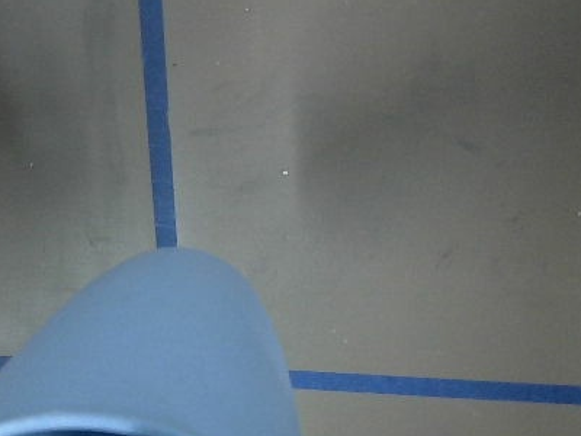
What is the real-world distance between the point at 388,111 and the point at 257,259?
0.086m

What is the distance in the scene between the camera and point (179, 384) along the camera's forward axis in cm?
12.3

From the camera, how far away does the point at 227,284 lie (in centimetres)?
19.4

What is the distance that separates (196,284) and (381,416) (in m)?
0.178

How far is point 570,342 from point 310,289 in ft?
0.382

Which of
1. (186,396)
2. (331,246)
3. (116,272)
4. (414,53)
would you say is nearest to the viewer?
(186,396)

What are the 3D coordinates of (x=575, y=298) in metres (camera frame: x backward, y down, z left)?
(-0.298, 0.035, -0.123)

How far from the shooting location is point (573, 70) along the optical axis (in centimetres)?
27.1

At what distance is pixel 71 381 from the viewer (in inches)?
4.65

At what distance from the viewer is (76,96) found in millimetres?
290

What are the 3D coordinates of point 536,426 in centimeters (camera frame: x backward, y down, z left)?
(-31.9, 9.7, -11.4)

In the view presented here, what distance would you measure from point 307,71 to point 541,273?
132 mm

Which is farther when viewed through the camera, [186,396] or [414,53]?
[414,53]

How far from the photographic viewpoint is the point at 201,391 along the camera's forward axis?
124 mm

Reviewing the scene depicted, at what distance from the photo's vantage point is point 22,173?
302mm

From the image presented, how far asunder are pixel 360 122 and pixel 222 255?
3.35 inches

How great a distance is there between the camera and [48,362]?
5.00 inches

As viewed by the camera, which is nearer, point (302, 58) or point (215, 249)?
point (302, 58)

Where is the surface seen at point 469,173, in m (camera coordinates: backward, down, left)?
(-0.286, -0.018, -0.074)

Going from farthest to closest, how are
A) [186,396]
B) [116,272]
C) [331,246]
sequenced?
[331,246] → [116,272] → [186,396]

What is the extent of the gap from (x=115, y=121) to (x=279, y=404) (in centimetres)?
18.2

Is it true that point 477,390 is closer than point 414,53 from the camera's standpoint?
No

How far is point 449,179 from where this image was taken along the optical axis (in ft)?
0.943
